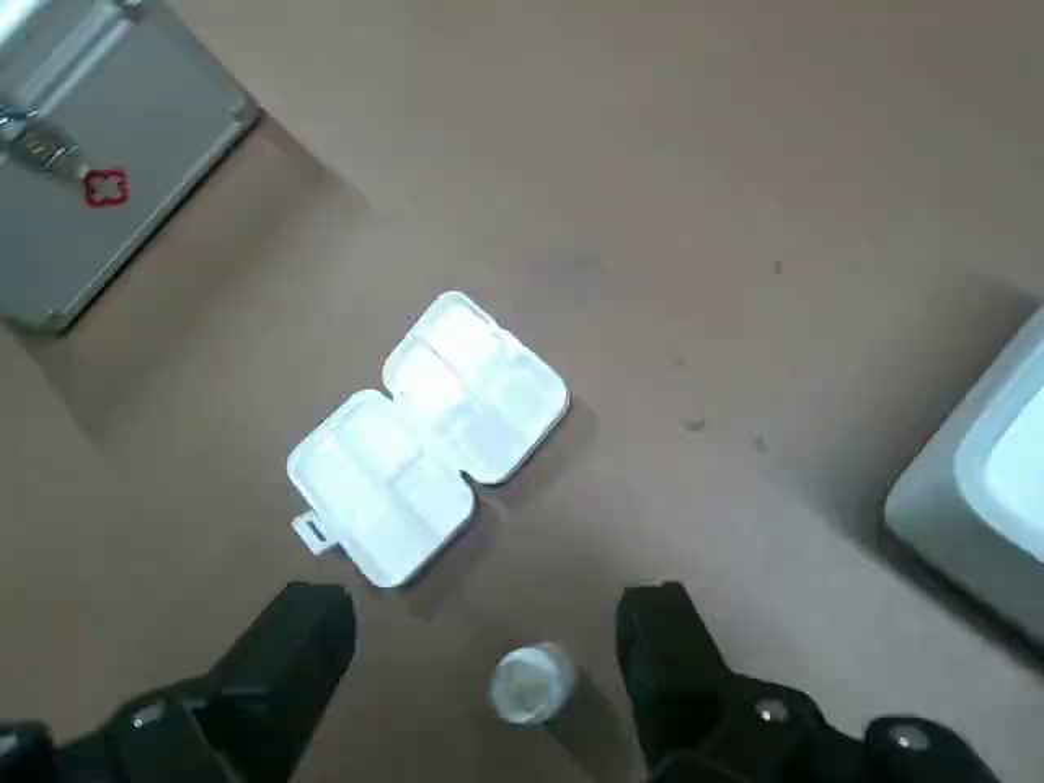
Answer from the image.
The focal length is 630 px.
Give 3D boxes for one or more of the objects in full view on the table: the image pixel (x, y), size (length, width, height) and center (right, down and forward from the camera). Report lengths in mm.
1. white plastic container: [532, 685]; [38, 32, 47]; [9, 141, 306] mm
2. white plastic container: [382, 480]; [162, 109, 27]; [-59, 30, 373] mm

